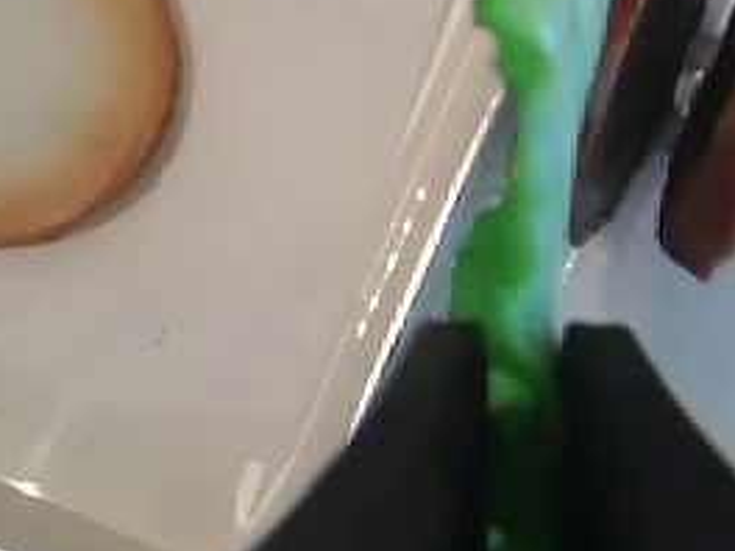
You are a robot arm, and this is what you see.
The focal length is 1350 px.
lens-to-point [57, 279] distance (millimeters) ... 374
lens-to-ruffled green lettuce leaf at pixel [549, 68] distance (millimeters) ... 119
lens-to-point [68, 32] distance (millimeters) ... 355
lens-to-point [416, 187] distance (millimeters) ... 361
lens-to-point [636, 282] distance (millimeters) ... 358
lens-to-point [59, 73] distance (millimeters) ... 355
